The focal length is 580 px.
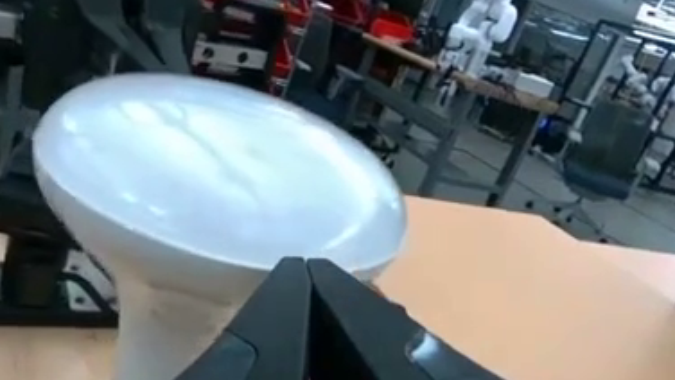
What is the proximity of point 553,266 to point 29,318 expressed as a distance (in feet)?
3.191

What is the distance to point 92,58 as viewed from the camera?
219 mm

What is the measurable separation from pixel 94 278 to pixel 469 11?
302.2 cm

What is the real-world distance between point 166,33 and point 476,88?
3257 mm

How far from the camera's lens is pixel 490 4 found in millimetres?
3194

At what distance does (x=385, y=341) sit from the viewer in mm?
74

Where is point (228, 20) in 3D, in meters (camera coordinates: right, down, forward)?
(-0.057, -0.088, 0.296)

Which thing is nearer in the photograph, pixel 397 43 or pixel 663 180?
pixel 397 43

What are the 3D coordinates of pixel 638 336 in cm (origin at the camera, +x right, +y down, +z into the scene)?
(46.9, 23.1, 100.3)

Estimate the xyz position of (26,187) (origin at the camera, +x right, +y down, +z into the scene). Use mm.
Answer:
(-265, -2, 463)

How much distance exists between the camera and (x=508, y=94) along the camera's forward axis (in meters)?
3.434

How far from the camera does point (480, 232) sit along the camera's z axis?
4.011 feet

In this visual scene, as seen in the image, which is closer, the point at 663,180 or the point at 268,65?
the point at 268,65

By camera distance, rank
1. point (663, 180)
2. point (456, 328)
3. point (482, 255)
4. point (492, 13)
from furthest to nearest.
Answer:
point (663, 180) → point (492, 13) → point (482, 255) → point (456, 328)

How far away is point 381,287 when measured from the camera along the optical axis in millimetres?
812

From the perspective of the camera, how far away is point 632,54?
5.517 m

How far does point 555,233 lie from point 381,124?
113.44 inches

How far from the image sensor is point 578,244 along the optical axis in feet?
4.541

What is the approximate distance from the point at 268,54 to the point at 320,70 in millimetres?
3629

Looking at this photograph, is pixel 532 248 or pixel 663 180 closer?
pixel 532 248

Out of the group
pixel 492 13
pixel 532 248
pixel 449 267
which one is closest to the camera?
pixel 449 267

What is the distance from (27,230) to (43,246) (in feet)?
0.082

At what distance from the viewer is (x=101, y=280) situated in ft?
1.793
